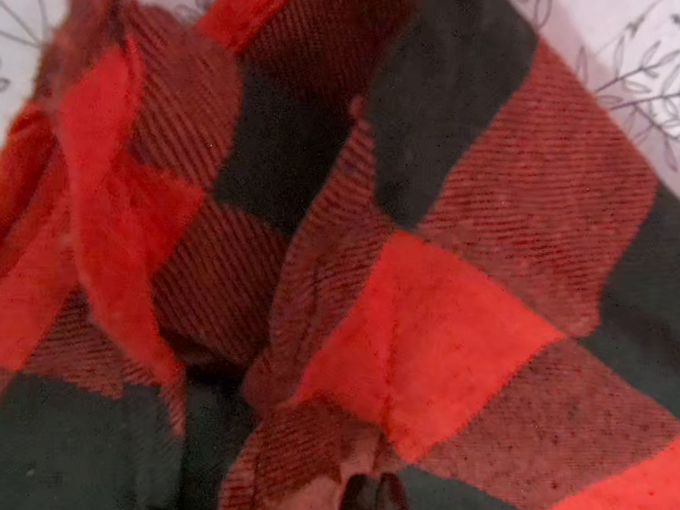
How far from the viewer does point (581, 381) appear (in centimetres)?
9.7

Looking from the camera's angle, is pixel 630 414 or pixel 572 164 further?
pixel 630 414

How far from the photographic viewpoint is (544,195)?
0.265ft

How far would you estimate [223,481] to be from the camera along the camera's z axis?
9.4 centimetres

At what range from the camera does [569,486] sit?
0.114 meters

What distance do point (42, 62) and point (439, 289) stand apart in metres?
0.066

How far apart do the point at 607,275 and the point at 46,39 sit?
9.6cm

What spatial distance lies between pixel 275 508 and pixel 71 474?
0.036 metres

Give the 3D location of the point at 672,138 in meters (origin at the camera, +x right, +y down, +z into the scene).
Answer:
(0.070, -0.023, 0.101)

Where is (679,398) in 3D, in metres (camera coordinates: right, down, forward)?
(0.067, 0.026, 0.099)

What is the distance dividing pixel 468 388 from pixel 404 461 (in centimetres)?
2.0

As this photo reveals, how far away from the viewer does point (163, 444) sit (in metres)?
0.096

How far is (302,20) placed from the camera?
75mm

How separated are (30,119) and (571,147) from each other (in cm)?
8.2

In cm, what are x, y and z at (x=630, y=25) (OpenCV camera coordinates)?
(5.4, -4.0, 8.9)

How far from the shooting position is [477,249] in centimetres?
8.0

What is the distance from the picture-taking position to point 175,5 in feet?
0.247

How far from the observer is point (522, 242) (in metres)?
0.082
